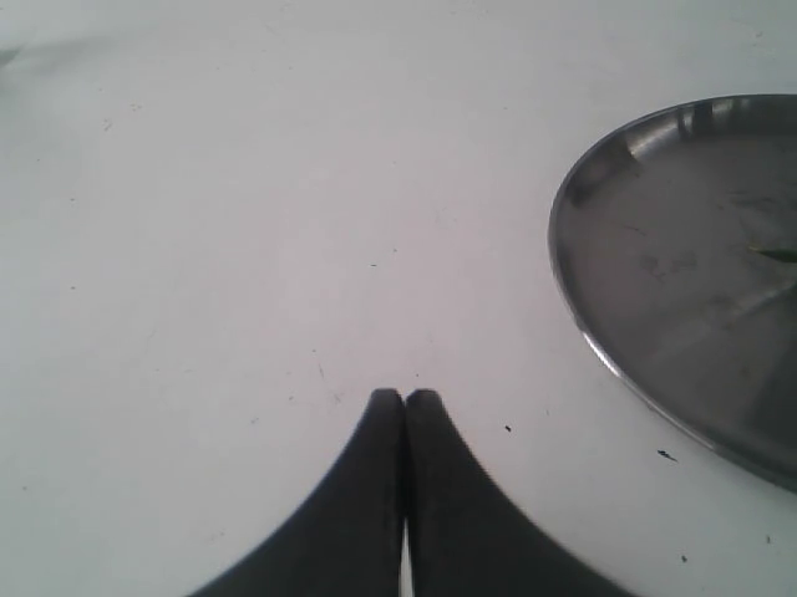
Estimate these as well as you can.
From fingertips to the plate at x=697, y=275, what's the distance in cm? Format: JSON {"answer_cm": 22.0}
